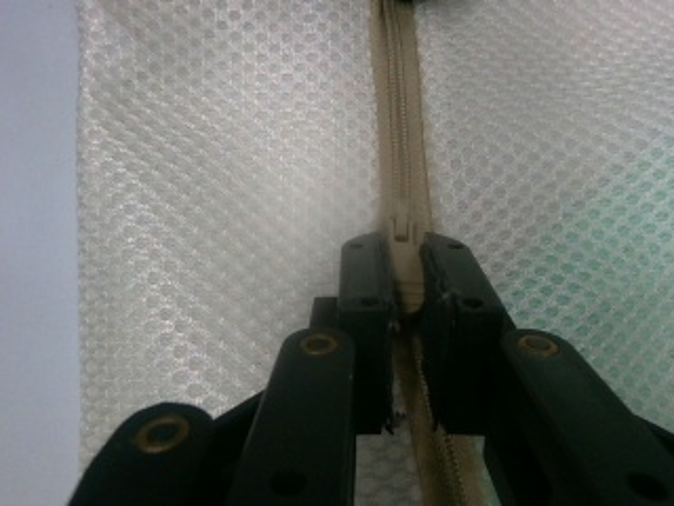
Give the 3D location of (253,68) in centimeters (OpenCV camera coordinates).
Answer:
(-2.2, -4.8, 12.1)

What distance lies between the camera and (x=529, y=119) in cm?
12.3

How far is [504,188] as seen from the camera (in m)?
0.119

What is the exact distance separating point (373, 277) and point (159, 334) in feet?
0.192

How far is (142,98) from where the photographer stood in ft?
0.393

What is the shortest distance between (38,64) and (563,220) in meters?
0.145

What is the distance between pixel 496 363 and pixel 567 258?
0.061 m

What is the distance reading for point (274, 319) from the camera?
110 millimetres

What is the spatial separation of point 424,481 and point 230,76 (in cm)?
10.6

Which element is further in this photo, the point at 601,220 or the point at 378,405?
the point at 601,220

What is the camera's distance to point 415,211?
0.101 metres

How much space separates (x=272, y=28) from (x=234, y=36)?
10 millimetres

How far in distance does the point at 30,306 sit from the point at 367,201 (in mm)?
87

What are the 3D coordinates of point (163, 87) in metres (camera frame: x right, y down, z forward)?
(-0.045, -0.043, 0.120)

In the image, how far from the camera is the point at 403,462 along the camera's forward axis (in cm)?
8.6

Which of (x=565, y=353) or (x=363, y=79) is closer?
(x=565, y=353)

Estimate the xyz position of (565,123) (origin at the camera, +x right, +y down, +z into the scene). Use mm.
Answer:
(63, -36, 123)

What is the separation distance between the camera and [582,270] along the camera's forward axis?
0.117m

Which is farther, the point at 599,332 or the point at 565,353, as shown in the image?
the point at 599,332

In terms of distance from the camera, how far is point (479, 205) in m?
0.117

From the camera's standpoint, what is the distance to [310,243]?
11.5 centimetres
